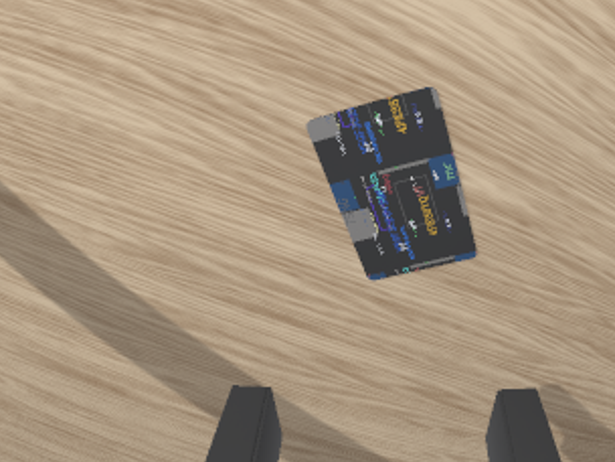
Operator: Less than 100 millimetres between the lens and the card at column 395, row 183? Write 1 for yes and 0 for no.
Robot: 0
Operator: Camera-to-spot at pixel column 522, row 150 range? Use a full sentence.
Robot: From the lens, the spot at pixel column 522, row 150 is about 198 millimetres away.
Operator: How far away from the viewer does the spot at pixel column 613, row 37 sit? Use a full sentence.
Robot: From the viewpoint of this photo, the spot at pixel column 613, row 37 is 164 millimetres away.
